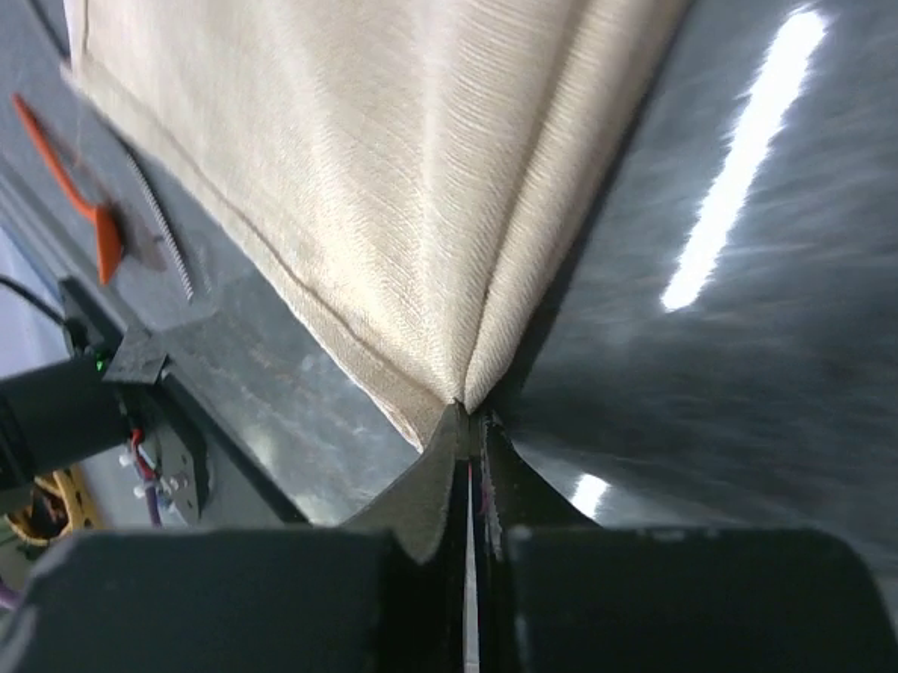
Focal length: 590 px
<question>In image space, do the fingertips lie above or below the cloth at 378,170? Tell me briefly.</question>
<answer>In the image, the fingertips are below the cloth at 378,170.</answer>
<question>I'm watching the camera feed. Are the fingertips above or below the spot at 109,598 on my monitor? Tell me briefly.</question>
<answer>In the picture, the fingertips are above the spot at 109,598.</answer>
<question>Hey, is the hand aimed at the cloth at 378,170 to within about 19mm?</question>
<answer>no</answer>
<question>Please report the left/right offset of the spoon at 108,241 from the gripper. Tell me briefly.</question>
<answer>Maybe 189mm to the left.</answer>
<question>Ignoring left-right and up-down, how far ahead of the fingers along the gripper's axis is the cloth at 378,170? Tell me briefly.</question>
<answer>The cloth at 378,170 is 49mm ahead.</answer>
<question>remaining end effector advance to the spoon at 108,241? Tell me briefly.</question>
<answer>Something like 154mm.</answer>
